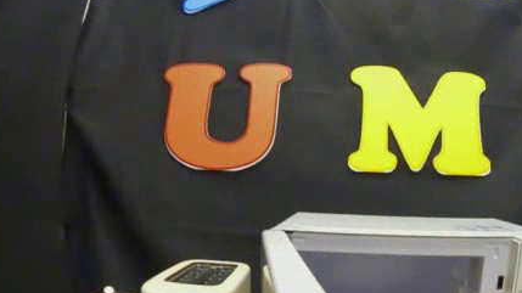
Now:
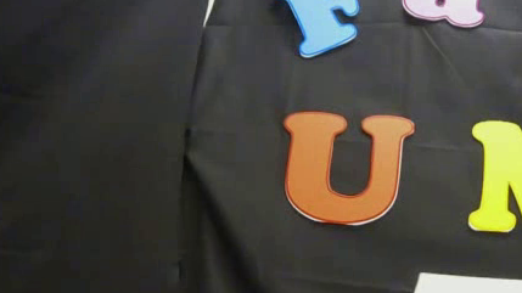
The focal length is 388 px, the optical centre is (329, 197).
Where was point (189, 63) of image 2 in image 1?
[76, 24]
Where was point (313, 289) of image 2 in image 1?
[195, 238]
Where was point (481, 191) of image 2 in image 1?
[360, 133]
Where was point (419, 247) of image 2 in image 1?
[298, 189]
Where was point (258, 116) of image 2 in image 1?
[140, 70]
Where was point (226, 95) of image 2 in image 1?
[111, 53]
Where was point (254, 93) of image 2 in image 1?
[137, 49]
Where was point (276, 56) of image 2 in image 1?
[160, 13]
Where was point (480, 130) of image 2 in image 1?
[358, 75]
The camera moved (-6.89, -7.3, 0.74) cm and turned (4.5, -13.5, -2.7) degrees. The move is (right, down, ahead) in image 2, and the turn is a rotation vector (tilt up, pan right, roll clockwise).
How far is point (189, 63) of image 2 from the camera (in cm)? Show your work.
Match in image 1: (76, 24)
Lens distortion: too large to triangulate
Estimated depth ≈ 96.7 cm
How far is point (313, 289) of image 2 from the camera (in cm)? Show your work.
Match in image 1: (195, 238)
Lens distortion: too large to triangulate
Estimated depth ≈ 90.7 cm
